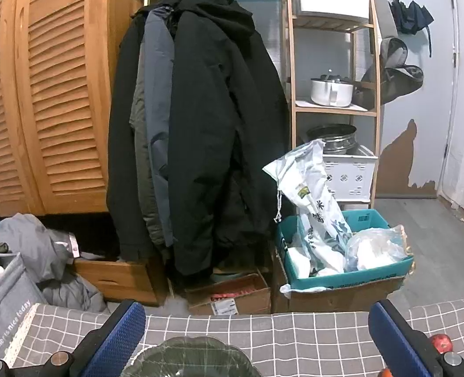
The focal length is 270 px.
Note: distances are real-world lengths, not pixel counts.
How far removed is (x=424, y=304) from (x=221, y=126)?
1031 millimetres

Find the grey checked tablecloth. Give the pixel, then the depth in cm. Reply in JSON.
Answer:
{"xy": [310, 348], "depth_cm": 39.1}

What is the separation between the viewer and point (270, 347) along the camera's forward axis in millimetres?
399

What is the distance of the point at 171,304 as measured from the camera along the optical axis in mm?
973

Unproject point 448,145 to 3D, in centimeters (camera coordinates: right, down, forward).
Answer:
(155.2, -37.3, 148.0)

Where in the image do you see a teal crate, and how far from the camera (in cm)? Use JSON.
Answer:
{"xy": [345, 260], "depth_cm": 65.0}

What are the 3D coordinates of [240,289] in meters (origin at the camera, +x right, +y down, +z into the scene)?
(0.027, 0.332, 0.848)

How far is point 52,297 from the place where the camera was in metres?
0.73

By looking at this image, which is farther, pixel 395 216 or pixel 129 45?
pixel 395 216

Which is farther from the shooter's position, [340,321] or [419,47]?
[419,47]

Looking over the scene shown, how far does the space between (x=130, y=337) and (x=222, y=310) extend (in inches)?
30.20

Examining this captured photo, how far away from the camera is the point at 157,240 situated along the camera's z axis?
72.3 cm

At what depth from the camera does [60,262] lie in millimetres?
764

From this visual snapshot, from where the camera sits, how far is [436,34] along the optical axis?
3.936ft

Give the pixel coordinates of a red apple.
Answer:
(440,342)

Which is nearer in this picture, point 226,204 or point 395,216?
point 226,204

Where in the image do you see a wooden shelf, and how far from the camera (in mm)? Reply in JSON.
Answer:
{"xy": [336, 111], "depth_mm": 796}

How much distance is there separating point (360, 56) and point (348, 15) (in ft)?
1.21

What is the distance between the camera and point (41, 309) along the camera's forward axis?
475mm

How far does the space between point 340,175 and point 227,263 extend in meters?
0.54

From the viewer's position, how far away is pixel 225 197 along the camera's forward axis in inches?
29.73
